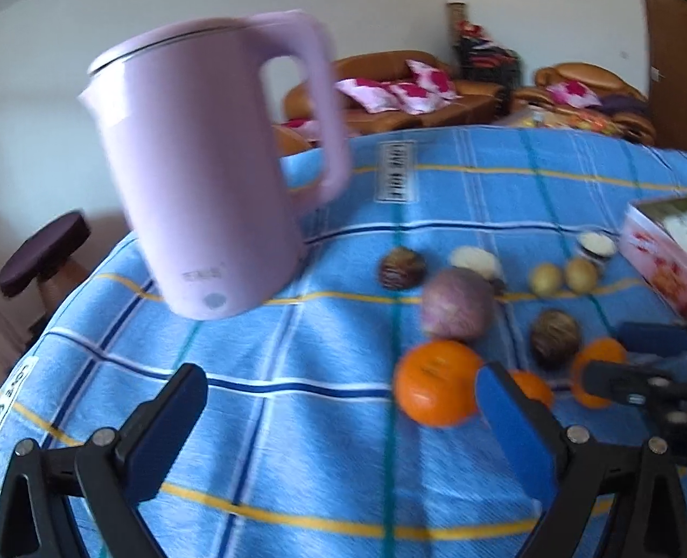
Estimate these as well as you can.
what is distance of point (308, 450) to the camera Maybe 15.5 cm.
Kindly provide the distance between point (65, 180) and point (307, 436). That's roughly 218.5 cm.
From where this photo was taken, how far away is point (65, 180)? Close to 140.4 cm.
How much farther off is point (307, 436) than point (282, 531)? Around 4.1 cm, I think.
